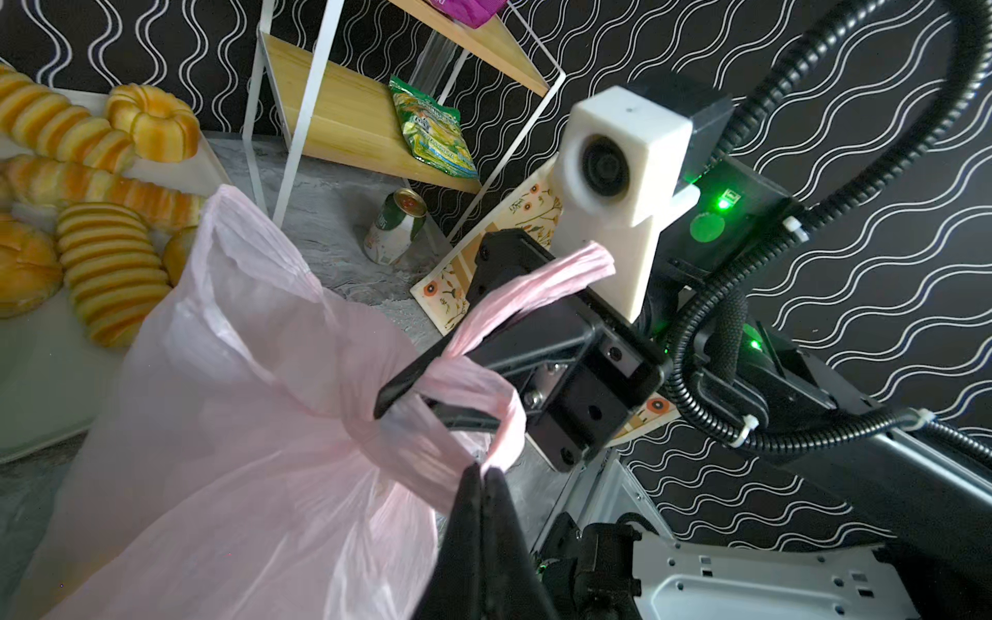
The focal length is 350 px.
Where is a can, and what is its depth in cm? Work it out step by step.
Location: (398, 225)
Edge pixels: (377, 263), (414, 192)
Size in the image = sqrt((414 - 377)^2 + (263 - 192)^2) = 80 px
Actual size: about 12.2 cm
Distance from the camera = focal length * actual size / size in the image = 350 * 12.2 / 80 = 53.4 cm
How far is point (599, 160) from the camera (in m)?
0.113
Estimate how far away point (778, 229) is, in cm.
16.6
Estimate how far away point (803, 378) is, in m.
0.197
